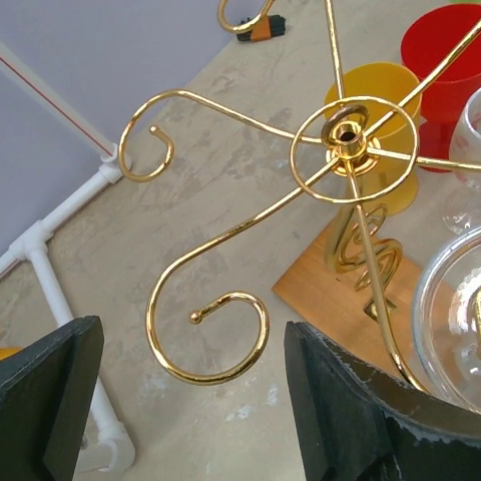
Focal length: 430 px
left or right from the gripper to the gold rack near (x=347, y=139): Right.
forward end effector travel left to the gold rack near (x=347, y=139): 8 centimetres.
